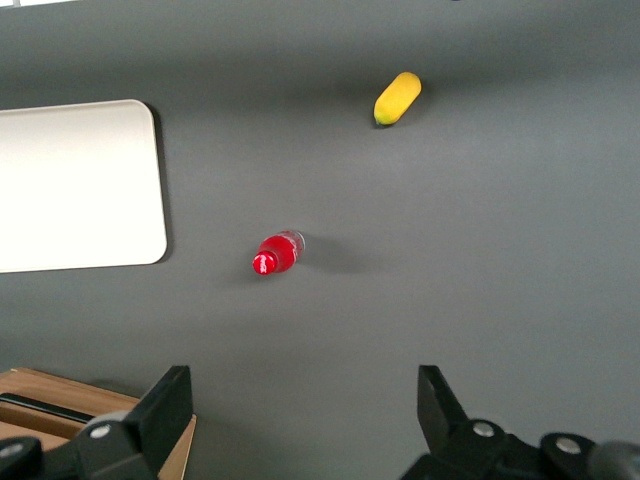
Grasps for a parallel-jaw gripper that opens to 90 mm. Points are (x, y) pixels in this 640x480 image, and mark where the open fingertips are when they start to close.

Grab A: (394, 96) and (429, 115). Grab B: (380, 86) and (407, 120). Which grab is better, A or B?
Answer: B

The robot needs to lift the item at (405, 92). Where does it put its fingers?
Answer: [[380, 87], [410, 114]]

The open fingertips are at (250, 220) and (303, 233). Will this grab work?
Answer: No

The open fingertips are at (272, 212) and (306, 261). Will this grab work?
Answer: No

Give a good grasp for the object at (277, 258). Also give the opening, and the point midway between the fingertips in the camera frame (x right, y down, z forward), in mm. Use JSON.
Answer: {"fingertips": [[272, 288], [274, 230]], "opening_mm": 73, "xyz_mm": [-64, 24, 480]}

